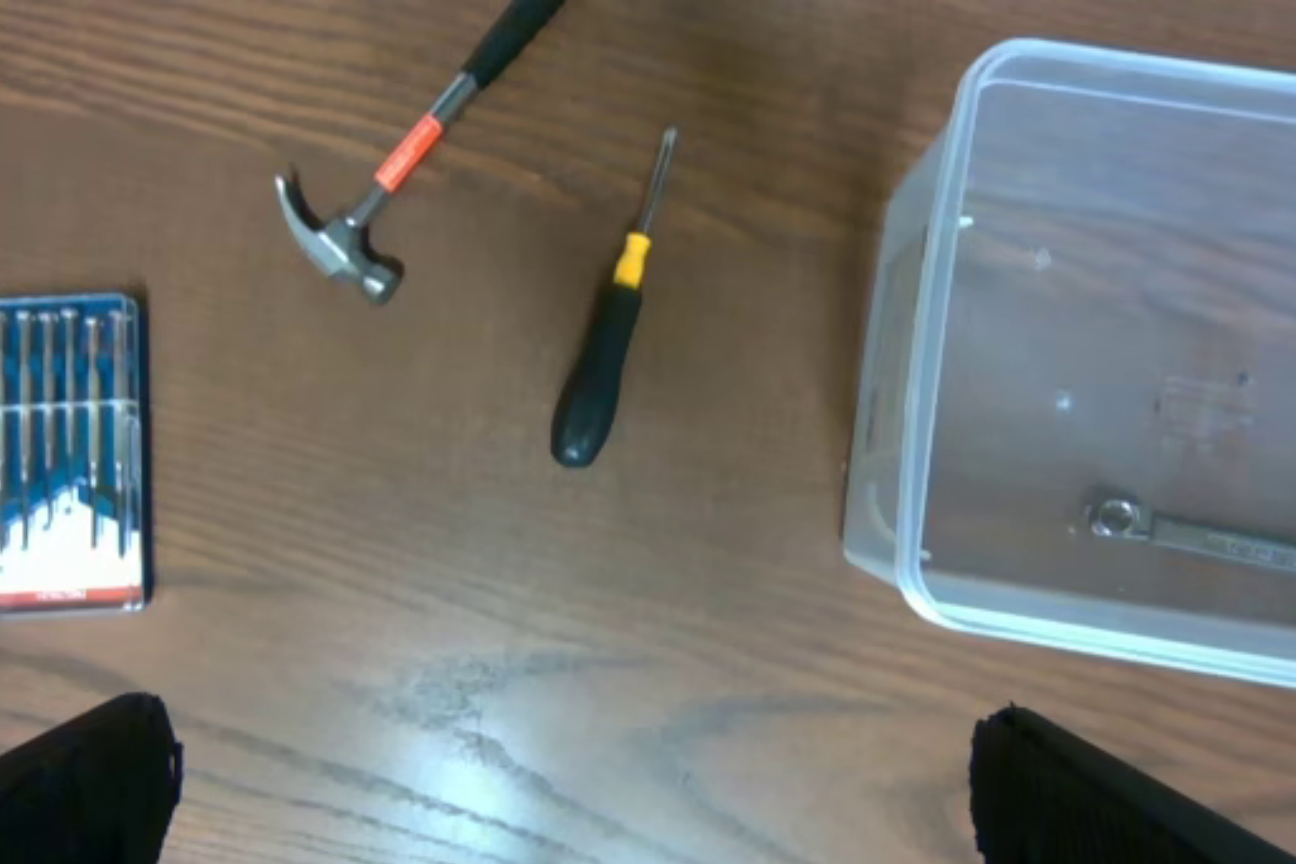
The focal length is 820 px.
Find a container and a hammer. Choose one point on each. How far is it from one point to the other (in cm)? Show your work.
Container: at (1122, 349), depth ~ 34.4 cm
Hammer: at (332, 241), depth ~ 34.4 cm
Difference in the image plane ~ 33.7 cm
Depth difference = 34.4 - 34.4 = 0.0 cm
Distance = sqrt(difference in the image plane**2 + depth difference**2) = sqrt(33.7**2 + 0.0**2) = 33.7 cm
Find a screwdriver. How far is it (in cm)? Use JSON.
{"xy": [584, 415], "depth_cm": 33.4}
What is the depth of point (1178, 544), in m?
0.34
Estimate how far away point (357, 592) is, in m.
0.34
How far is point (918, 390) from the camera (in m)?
0.25
